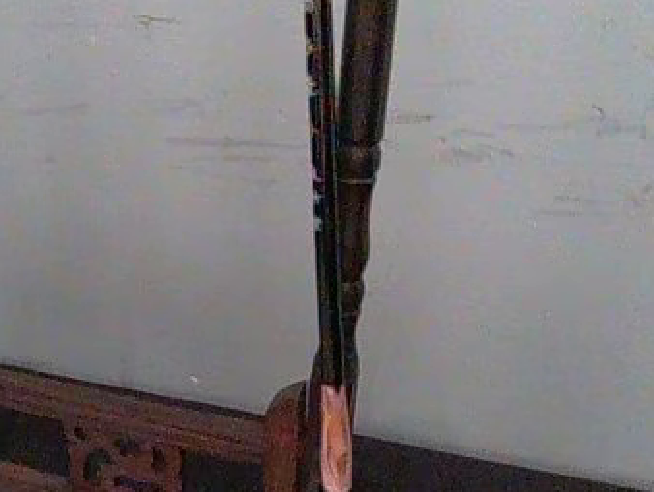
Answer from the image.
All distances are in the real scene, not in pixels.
Q: How far is point [606, 20] to point [403, 386]? Round it.
A: 20 cm
Q: Relative to the camera, is point [606, 20] nearer than point [631, 396]?
A: yes
Q: depth from camera for point [2, 324]
Round it.
A: 48 cm
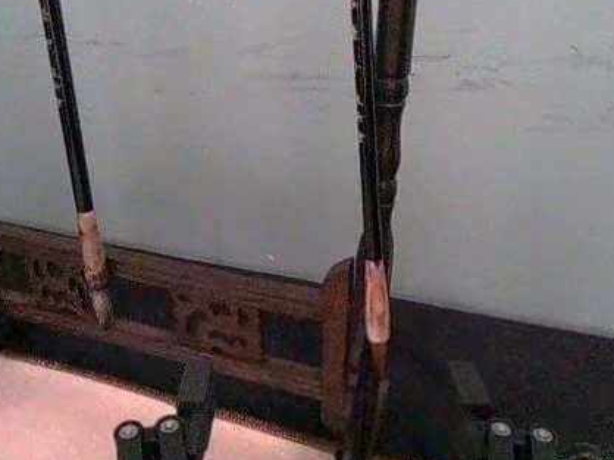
Q: How far is point [303, 401] to point [486, 119]? Round it.
A: 21 cm
Q: Relative to the camera, is point [558, 338] nearer than point [319, 379]?
A: no
Q: depth from camera for point [542, 171]
Round it.
A: 36 cm
